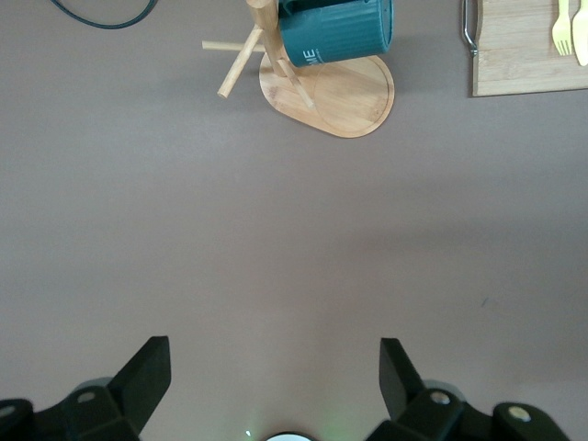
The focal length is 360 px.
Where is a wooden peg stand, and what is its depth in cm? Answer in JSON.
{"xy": [340, 102], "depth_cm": 56.9}
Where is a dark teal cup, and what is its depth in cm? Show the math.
Location: (335, 31)
Opposite edges: (280, 33), (392, 33)
Size in pixels = 392 - 280 = 112 px
True size ~ 11.1 cm
Depth = focal length * true size / size in pixels = 360 * 11.1 / 112 = 35.7 cm
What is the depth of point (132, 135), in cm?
59.5
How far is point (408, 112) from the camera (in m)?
0.579
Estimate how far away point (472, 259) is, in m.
0.626
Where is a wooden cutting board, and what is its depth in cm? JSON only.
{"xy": [524, 55], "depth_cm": 54.5}
